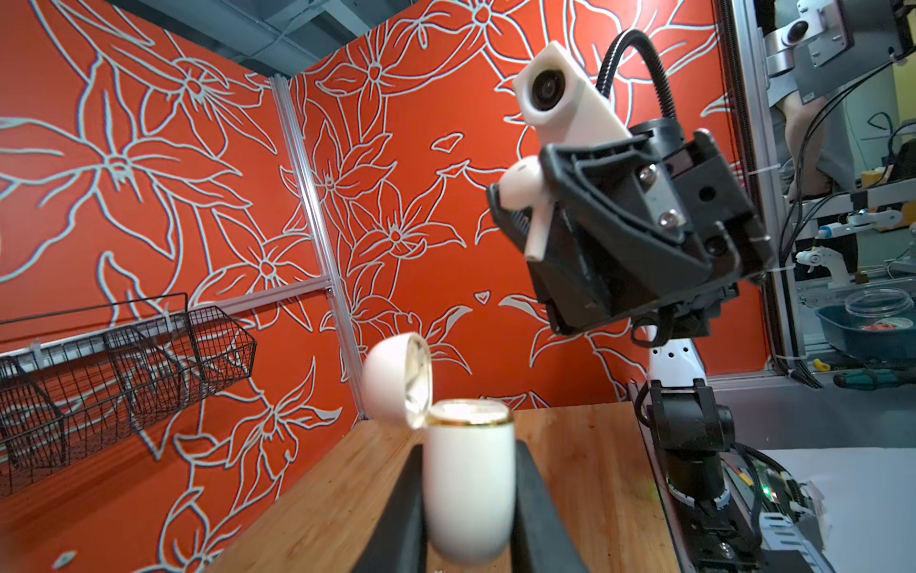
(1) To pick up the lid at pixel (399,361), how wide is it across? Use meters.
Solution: 0.020 m
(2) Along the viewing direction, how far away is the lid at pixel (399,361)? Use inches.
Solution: 3.2 in
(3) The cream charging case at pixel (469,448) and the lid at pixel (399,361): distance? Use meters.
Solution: 0.026 m
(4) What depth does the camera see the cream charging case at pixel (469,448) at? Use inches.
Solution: 2.7 in
